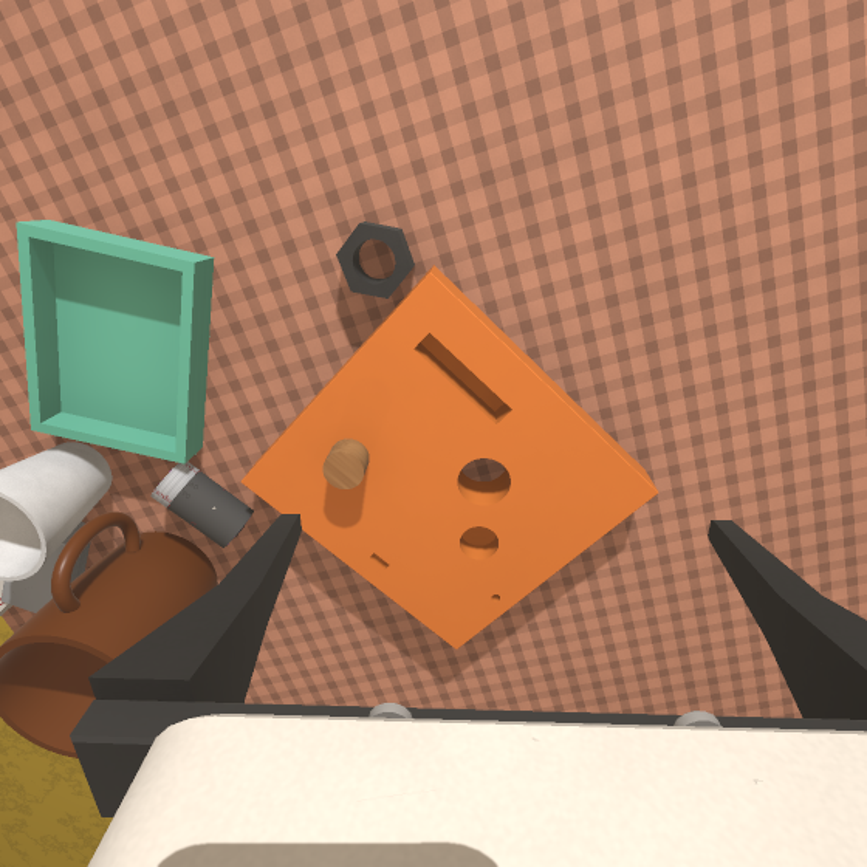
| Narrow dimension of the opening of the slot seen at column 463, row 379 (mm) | 14 |
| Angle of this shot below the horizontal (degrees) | 67 |
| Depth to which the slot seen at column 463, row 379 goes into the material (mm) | 22 |
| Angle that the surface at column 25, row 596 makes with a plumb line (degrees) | 90 |
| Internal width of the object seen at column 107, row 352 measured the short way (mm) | 89 |
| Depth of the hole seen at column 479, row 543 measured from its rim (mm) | 17 |
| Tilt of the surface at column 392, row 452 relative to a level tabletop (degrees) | 0 |
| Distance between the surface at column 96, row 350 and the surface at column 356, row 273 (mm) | 185 |
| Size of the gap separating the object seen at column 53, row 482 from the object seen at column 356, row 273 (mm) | 223 |
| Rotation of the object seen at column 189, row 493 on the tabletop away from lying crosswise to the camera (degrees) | 42 |
